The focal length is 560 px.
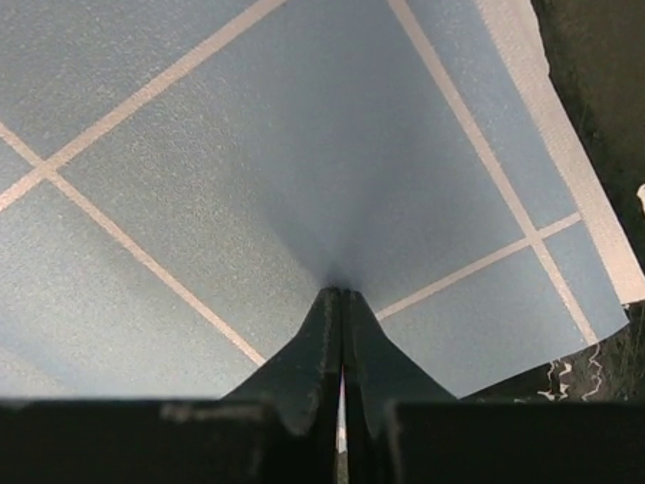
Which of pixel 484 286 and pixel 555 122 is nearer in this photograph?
pixel 555 122

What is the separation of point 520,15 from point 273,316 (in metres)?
0.10

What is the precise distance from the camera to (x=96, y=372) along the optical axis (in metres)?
0.16

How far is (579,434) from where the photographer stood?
3.3 cm

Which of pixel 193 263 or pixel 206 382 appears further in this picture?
pixel 206 382

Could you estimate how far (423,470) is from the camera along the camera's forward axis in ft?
0.11

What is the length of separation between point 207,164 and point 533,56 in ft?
0.24

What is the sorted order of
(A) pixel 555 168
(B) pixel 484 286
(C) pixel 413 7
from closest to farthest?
(C) pixel 413 7 < (A) pixel 555 168 < (B) pixel 484 286

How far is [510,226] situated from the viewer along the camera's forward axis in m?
0.14

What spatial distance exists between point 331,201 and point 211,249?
0.03 metres

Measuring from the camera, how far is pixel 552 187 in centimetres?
13.3

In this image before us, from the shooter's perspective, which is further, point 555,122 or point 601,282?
point 601,282

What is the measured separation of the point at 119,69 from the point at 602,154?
108 mm

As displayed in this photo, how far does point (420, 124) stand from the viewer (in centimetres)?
12.2

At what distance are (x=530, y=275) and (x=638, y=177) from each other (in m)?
0.04

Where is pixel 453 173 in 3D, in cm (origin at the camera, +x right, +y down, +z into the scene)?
(3.1, -1.6, 13.0)

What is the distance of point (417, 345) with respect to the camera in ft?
0.53

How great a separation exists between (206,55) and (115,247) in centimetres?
5.4

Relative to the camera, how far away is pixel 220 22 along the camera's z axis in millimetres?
109

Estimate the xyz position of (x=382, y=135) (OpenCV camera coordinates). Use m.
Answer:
(0.013, -0.024, 0.124)

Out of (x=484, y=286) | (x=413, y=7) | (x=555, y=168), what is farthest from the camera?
(x=484, y=286)

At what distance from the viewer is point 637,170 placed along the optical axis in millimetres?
131

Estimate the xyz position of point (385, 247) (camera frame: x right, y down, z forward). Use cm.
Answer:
(1.6, 0.1, 14.2)
